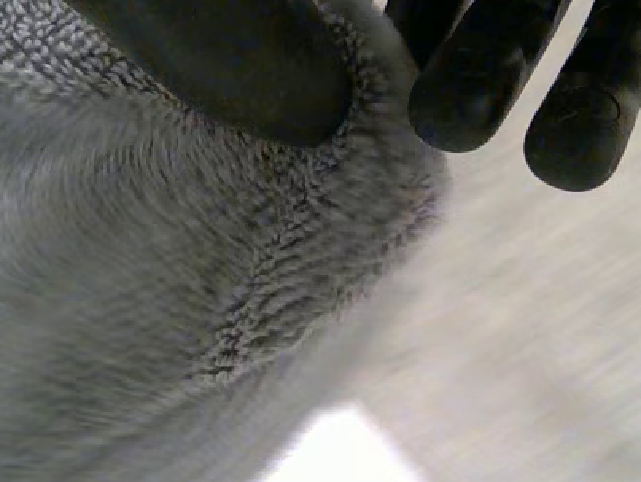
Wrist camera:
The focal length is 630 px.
lens-to-pixel [603, 323] distance ... 19.4 in
pixel [363, 466] / pixel [520, 365] distance ... 6.2 in
spatial distance pixel [603, 303] to pixel [468, 318] ... 4.5 in
estimated depth of pixel [520, 365] ... 20.7 in
range to pixel [363, 466] ... 21.1 in
depth at pixel [468, 318] ... 21.5 in
pixel [603, 303] distance from viewpoint ... 19.4 in
